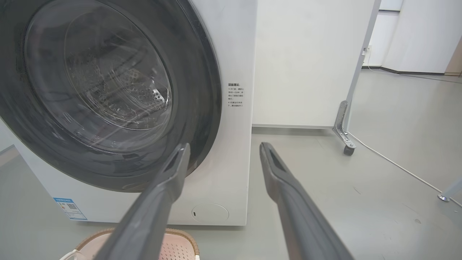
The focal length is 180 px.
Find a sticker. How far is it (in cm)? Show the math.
Position in the image: (235, 89)
Edges: (235, 83), (235, 107)
Size in the image = 107 − 83 = 24 px
Real size ≈ 4.7 cm
Depth = focal length × real size ÷ size in the image = 180 × 4.7 ÷ 24 = 35.2 cm
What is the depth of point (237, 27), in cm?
29.3
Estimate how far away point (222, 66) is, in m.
0.323
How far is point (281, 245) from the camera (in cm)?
54.4
